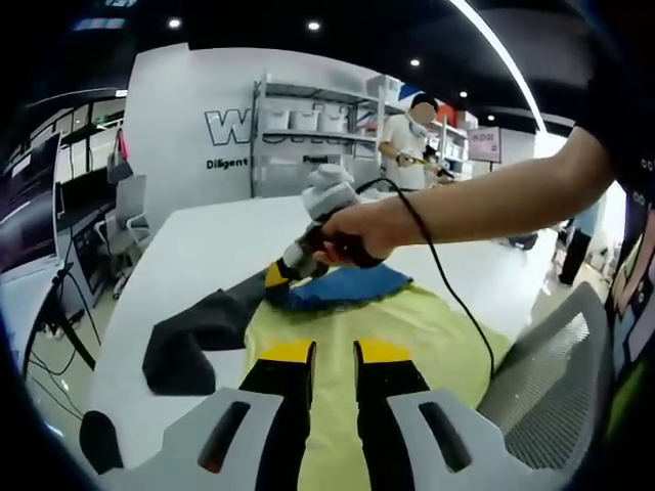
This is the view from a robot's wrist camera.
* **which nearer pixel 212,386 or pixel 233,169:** Pixel 212,386.
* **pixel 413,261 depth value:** 52.7cm.
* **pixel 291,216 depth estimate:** 83.0cm.
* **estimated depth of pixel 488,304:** 35.6cm.
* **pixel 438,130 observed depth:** 335.3cm.
